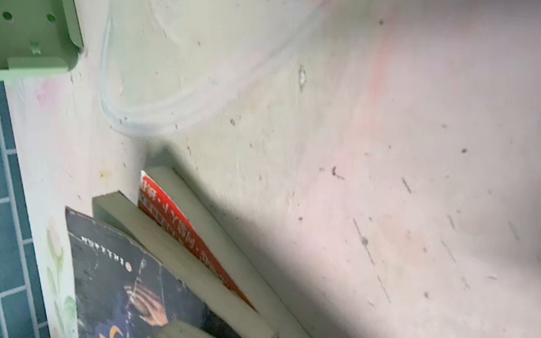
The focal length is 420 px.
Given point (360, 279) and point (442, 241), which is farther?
point (360, 279)

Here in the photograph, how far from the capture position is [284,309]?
19.1cm

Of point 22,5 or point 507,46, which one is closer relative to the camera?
point 507,46

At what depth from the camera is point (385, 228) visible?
151mm

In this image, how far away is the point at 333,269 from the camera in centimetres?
17.0

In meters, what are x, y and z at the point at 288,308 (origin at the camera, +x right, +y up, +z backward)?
(0.008, -0.060, -0.192)

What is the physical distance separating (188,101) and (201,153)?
0.090 ft

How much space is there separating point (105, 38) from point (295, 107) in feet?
0.591

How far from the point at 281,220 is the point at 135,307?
106 mm

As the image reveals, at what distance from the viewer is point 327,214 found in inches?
6.63

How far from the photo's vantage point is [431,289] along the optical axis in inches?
5.60

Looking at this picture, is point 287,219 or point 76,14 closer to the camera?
point 287,219

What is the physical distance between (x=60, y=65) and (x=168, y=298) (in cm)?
19.4

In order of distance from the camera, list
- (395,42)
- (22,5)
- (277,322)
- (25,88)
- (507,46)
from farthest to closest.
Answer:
(25,88), (22,5), (277,322), (395,42), (507,46)

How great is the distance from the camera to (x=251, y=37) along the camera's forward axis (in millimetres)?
185

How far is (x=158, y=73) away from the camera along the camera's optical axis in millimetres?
243

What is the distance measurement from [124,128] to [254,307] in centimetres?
16.1

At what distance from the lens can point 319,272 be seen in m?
0.175

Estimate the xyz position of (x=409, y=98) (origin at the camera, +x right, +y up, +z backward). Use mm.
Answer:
(43, 21, -138)

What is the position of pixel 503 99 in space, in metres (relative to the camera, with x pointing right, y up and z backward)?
(0.062, 0.017, -0.120)

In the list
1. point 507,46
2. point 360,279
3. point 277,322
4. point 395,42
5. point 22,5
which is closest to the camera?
point 507,46

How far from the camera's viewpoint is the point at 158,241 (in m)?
0.221

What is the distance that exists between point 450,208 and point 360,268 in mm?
42
